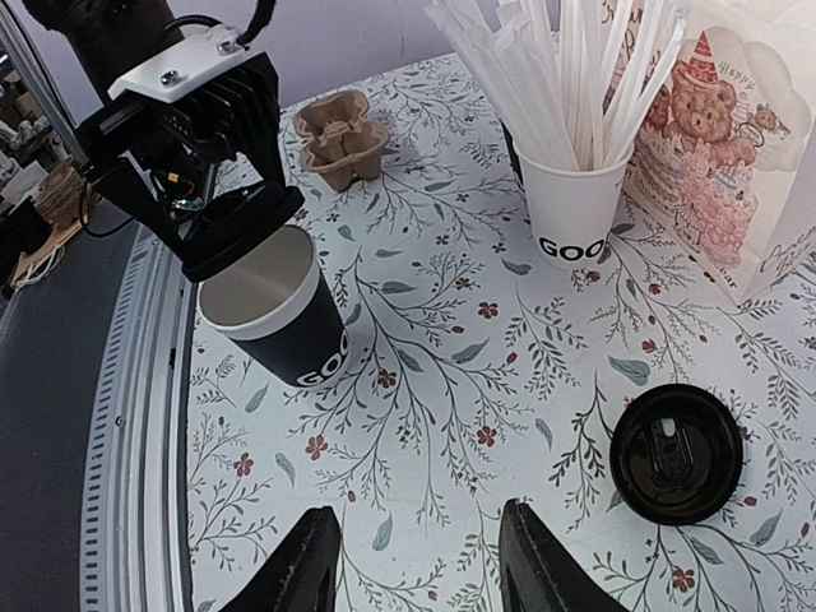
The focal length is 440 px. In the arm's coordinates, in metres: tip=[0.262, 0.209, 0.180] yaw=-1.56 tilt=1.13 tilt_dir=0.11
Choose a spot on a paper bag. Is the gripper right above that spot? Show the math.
Paper bag: at (723, 162)
Spot straight below the gripper: (475, 567)
Gap right in the image ≈ 0.209 m
Gap up in the image ≈ 0.202 m
Image right, in the arm's axes = (cos(yaw), sin(yaw)) = (cos(-1.56), sin(-1.56)) = (0.011, -1.000)
Image up, in the arm's axes = (-sin(yaw), cos(yaw)) = (1.000, 0.011)
Move = gap right × image right + gap up × image up = 0.209 × (0.011, -1.000) + 0.202 × (1.000, 0.011) = (0.204, -0.207) m
New position = tip + move = (0.262, 0.209) + (0.204, -0.207) = (0.466, 0.002) m
Distance to move = √(0.204² + (-0.207)²) = 0.291 m
Lined up (within 0.02 m)? 0.291 ≥ 0.02, so no
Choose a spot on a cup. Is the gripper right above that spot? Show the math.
Cup: at (270, 302)
Spot straight below the gripper: (475, 567)
Gap right in the image ≈ -0.098 m
Gap up in the image ≈ 0.140 m
Image right, in the arm's axes = (cos(yaw), sin(yaw)) = (cos(-1.56), sin(-1.56)) = (0.011, -1.000)
Image up, in the arm's axes = (-sin(yaw), cos(yaw)) = (1.000, 0.011)
Move = gap right × image right + gap up × image up = -0.098 × (0.011, -1.000) + 0.140 × (1.000, 0.011) = (0.139, 0.100) m
New position = tip + move = (0.262, 0.209) + (0.139, 0.100) = (0.401, 0.309) m
Distance to move = √(0.139² + 0.100²) = 0.171 m
Lined up (within 0.02 m)? 0.171 ≥ 0.02, so no
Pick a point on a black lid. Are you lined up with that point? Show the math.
Black lid: at (676, 455)
Spot straight below the gripper: (475, 567)
Gap right in the image ≈ 0.136 m
Gap up in the image ≈ 0.049 m
Image right, in the arm's axes = (cos(yaw), sin(yaw)) = (cos(-1.56), sin(-1.56)) = (0.011, -1.000)
Image up, in the arm's axes = (-sin(yaw), cos(yaw)) = (1.000, 0.011)
Move = gap right × image right + gap up × image up = 0.136 × (0.011, -1.000) + 0.049 × (1.000, 0.011) = (0.050, -0.135) m
New position = tip + move = (0.262, 0.209) + (0.050, -0.135) = (0.312, 0.074) m
Distance to move = √(0.050² + (-0.135)²) = 0.144 m
Lined up (within 0.02 m)? 0.144 ≥ 0.02, so no
